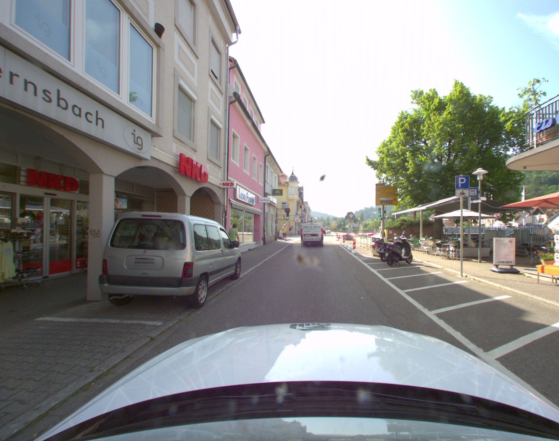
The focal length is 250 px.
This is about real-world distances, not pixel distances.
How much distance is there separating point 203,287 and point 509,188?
71.1 ft

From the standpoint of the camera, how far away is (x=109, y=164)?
5.69 meters

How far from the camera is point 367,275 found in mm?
7511

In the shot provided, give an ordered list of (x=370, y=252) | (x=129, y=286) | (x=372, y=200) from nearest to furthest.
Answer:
(x=129, y=286) → (x=370, y=252) → (x=372, y=200)

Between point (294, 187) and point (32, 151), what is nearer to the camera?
point (32, 151)

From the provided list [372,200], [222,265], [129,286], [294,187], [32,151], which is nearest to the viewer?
[129,286]

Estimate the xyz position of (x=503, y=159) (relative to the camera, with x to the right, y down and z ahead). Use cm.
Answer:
(1606, -437, 1667)

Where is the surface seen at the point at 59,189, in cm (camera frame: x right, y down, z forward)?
(-611, -85, 787)

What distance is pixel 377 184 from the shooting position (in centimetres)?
2550

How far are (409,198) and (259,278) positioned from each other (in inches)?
803

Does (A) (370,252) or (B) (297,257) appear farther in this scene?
(A) (370,252)

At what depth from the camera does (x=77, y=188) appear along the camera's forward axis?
840 centimetres

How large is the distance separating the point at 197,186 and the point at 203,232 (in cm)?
505

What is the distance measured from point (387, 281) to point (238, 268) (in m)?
4.38

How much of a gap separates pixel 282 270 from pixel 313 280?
6.88ft

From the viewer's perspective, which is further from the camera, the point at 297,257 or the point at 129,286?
the point at 297,257

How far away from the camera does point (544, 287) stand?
5.47 m

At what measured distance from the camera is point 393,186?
82.0 ft

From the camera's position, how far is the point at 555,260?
21.6 feet

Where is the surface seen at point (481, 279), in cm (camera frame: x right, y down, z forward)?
(573, 165, 655)

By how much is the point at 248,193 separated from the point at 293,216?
3711 cm

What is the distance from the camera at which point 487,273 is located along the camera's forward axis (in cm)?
729

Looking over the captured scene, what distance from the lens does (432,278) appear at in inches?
275
